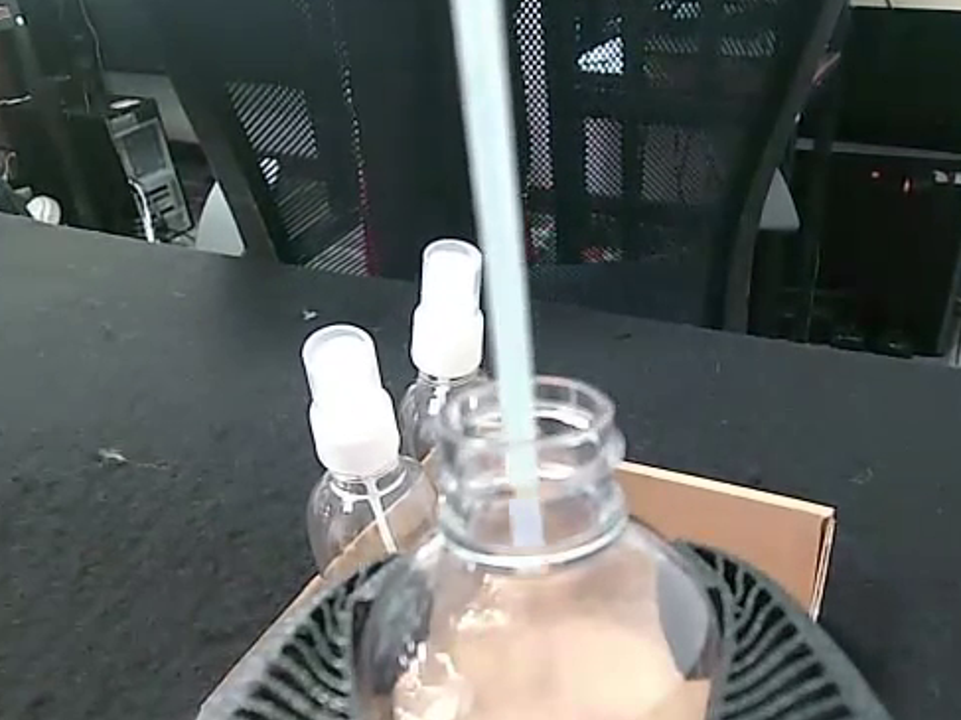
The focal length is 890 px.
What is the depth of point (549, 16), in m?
0.543
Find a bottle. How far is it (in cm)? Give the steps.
Position in the image: (535, 671)
Opposite edges: (364, 636), (717, 636)
Apparent size = 717 - 364 = 353 px
True size ≈ 4.2 cm
Distance = focal length · true size / apparent size = 890 · 4.2 / 353 = 10.6 cm
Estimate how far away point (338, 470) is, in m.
0.216
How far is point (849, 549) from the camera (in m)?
0.342
